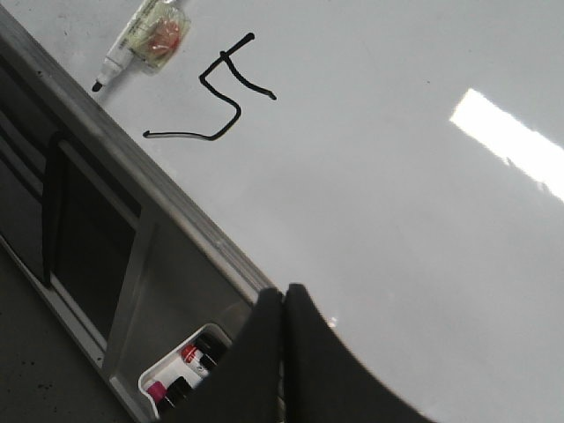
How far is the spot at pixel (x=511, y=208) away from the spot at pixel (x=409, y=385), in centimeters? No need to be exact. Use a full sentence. The spot at pixel (x=511, y=208) and the spot at pixel (x=409, y=385) sit about 13 centimetres from each other.
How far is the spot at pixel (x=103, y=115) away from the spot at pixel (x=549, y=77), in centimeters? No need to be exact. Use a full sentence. The spot at pixel (x=103, y=115) and the spot at pixel (x=549, y=77) sit about 31 centimetres from each other.
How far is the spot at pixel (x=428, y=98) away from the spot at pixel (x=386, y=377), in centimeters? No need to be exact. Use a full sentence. The spot at pixel (x=428, y=98) and the spot at pixel (x=386, y=377) sit about 18 centimetres from each other.
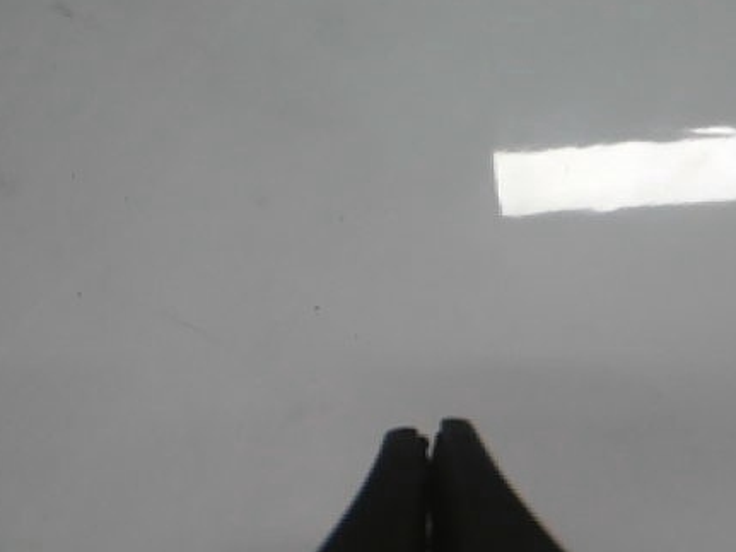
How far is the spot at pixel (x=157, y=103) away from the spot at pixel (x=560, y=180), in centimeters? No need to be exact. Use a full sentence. The spot at pixel (x=157, y=103) and the spot at pixel (x=560, y=180) sit about 16 centimetres from each other.
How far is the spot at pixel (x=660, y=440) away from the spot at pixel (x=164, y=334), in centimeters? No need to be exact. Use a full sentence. The spot at pixel (x=660, y=440) and the spot at pixel (x=164, y=334) sit about 18 centimetres from each other.
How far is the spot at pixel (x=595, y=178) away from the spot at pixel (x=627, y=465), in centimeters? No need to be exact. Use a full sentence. The spot at pixel (x=595, y=178) and the spot at pixel (x=627, y=465) sit about 10 centimetres from each other.
